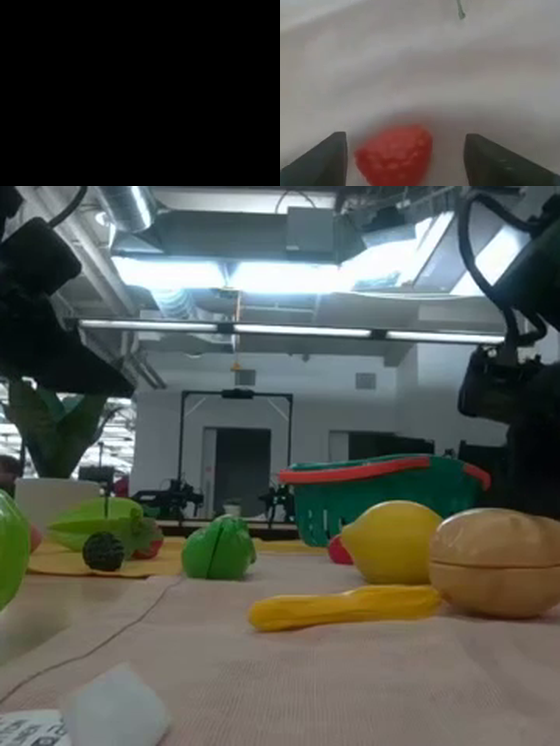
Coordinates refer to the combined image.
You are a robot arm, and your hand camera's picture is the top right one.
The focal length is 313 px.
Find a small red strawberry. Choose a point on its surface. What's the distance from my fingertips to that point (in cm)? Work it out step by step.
Where the fingertips would meet: pixel (409, 153), depth ~ 10.9 cm
Small red strawberry: pixel (395, 160), depth ~ 10.5 cm
Forward = object depth - fingertip depth = 10.5 - 10.9 = -0.4 cm
Right of the fingertips ~ -0.5 cm
Down from the fingertips ~ 0.2 cm
Distance = sqrt(forward**2 + right**2 + down**2) = sqrt((-0.4)**2 + (-0.5)**2 + 0.2**2) = 0.7 cm
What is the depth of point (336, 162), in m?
0.086
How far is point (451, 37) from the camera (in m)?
0.128
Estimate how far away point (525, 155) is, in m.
0.111
